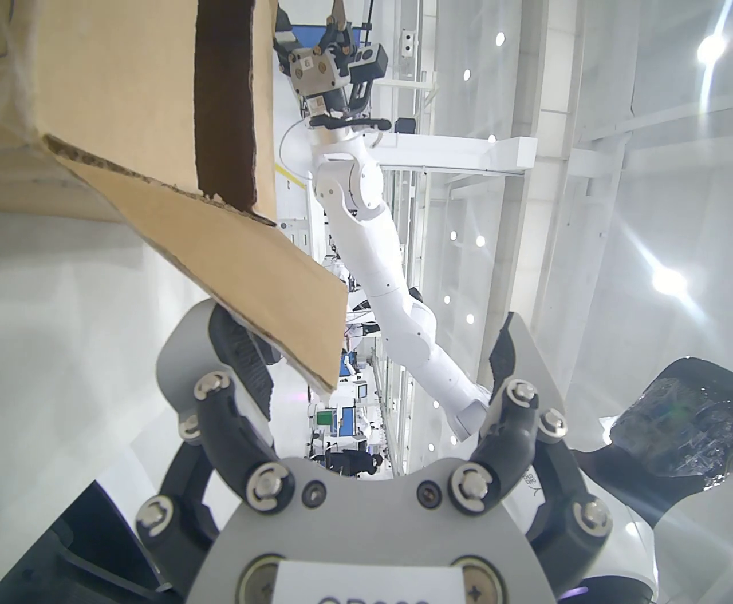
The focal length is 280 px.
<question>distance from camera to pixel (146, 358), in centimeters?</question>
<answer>34.5 centimeters</answer>
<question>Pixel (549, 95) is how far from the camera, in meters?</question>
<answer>5.863 meters</answer>
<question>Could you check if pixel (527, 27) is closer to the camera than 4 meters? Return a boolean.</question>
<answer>false</answer>
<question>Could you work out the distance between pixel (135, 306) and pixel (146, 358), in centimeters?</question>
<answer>7.2 centimeters</answer>
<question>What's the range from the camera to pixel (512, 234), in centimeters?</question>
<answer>777.3 centimeters</answer>
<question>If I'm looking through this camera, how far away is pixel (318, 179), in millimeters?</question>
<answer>398 millimeters</answer>
